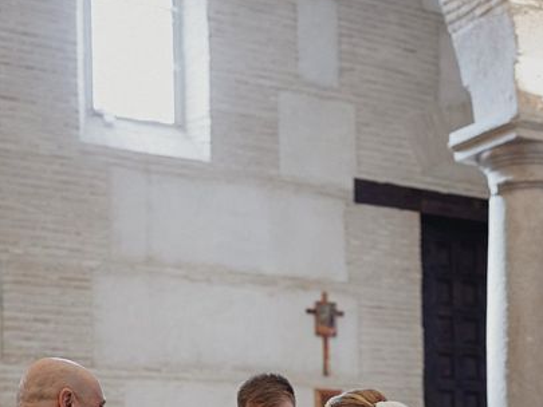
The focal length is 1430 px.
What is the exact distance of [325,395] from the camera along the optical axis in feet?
40.7

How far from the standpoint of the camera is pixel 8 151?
36.5 feet

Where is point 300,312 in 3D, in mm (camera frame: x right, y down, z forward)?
(256, 950, 12392)

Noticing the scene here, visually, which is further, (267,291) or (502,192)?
(267,291)

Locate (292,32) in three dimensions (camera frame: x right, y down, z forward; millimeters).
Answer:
(193, -1529, 12827)

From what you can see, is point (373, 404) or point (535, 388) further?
point (535, 388)

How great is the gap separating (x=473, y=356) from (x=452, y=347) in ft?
0.89

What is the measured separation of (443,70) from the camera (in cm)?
1376

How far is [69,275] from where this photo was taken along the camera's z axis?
11.2m

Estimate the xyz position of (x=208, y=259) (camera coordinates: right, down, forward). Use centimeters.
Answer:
(-53, 47, 1199)

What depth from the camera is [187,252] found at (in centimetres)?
1189

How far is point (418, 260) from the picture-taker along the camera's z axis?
1325 centimetres

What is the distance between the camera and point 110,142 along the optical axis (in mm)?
11835

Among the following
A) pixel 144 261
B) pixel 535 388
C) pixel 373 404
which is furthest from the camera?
pixel 144 261

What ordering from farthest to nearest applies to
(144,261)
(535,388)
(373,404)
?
(144,261) > (535,388) > (373,404)

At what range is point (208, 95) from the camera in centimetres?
1224

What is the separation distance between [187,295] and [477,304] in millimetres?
3431

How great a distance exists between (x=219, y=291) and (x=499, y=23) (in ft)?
11.5

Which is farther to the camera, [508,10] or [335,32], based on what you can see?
[335,32]

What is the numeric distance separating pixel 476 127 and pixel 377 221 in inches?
124

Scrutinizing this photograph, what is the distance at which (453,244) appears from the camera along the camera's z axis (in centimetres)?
1386

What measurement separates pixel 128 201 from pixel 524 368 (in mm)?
3729

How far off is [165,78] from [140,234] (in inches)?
61.5
